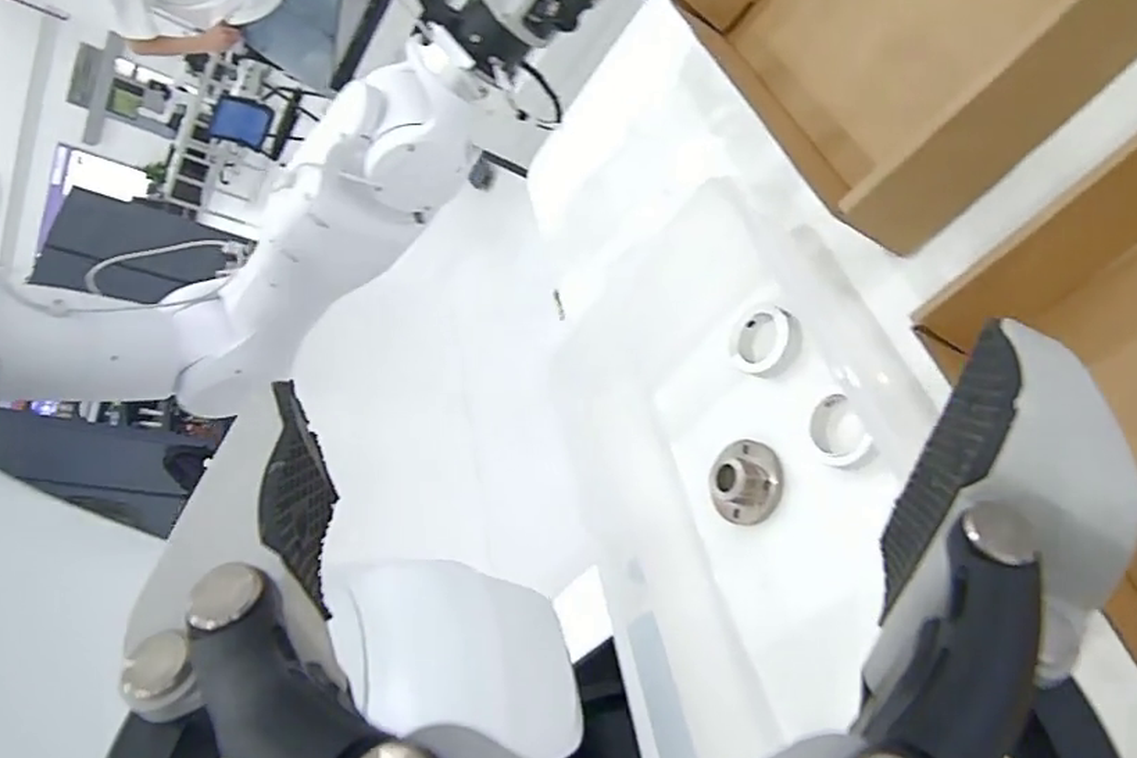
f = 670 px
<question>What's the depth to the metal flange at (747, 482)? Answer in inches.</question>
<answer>~16.8 in</answer>
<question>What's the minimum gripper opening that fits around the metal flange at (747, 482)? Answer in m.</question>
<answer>~0.050 m</answer>
